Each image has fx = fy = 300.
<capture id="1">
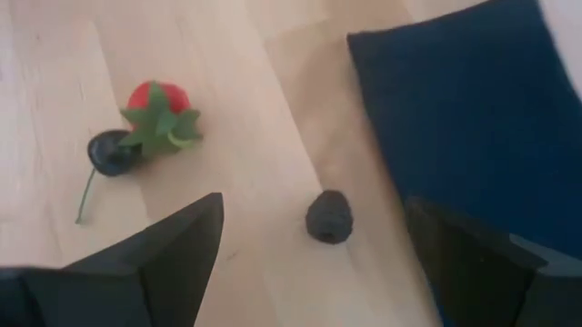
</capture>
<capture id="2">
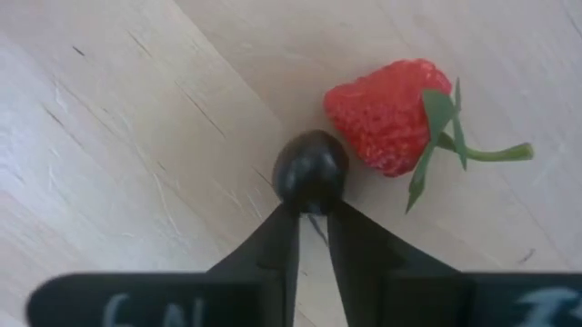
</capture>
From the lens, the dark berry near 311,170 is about 8.7 cm away.
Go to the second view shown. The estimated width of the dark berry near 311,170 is 2.2 cm.
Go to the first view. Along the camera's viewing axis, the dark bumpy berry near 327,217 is 13.4 cm out.
